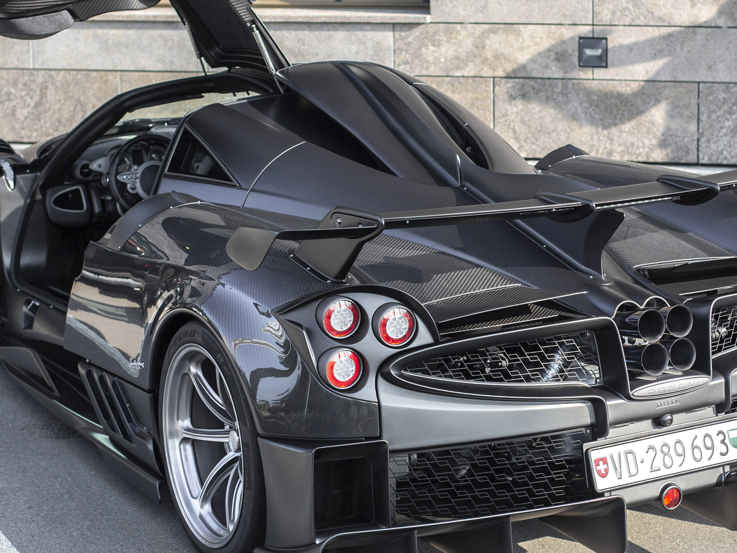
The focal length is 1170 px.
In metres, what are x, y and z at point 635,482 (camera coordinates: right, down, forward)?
(0.66, 0.51, 2.93)

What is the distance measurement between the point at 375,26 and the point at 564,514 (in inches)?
303

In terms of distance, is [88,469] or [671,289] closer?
[671,289]

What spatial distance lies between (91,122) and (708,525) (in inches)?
110

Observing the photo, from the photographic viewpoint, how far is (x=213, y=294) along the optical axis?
317 cm

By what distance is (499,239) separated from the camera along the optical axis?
3302 mm

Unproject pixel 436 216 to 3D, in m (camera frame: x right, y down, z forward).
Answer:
(0.16, -0.14, 2.78)

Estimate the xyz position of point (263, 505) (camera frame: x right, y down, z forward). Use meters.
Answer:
(-0.27, 0.58, 3.04)

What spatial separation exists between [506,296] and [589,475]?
0.49 m

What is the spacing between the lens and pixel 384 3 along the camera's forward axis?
10434mm

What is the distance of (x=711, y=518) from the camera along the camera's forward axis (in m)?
3.09

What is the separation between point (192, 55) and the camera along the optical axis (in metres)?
10.5

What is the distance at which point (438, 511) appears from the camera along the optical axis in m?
2.88

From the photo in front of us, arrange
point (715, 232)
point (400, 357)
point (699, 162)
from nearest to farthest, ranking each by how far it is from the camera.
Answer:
1. point (400, 357)
2. point (715, 232)
3. point (699, 162)

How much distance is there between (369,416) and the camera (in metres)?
2.81

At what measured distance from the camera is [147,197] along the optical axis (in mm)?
4197

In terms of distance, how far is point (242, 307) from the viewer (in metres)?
3.04

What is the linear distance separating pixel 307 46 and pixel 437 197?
691 centimetres

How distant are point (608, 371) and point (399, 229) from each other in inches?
26.1

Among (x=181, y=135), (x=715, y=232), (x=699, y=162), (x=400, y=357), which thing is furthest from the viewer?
(x=699, y=162)

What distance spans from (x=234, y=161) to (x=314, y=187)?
37 cm

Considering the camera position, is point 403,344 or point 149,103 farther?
point 149,103

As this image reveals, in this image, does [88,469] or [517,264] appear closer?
[517,264]
